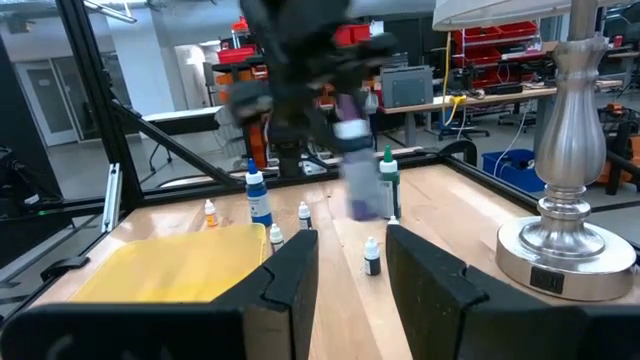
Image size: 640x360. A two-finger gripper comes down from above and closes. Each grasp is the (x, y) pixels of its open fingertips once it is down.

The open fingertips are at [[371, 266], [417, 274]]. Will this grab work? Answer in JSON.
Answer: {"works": false, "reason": "finger_hits_object"}

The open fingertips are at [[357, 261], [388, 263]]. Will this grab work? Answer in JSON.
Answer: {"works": true}

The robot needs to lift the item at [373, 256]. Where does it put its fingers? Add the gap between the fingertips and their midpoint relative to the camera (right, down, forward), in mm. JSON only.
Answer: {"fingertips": [[352, 258], [394, 265]], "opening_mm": 54, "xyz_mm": [62, 99, 396]}

